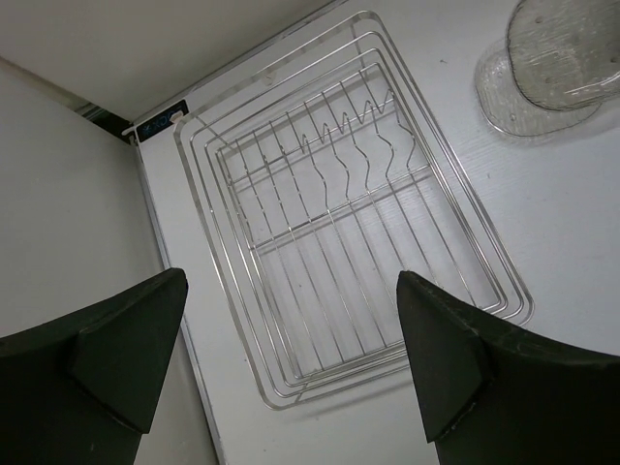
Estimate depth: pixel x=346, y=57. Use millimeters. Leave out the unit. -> 576
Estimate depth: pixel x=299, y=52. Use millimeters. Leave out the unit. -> 602
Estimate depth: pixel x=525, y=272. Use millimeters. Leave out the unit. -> 464
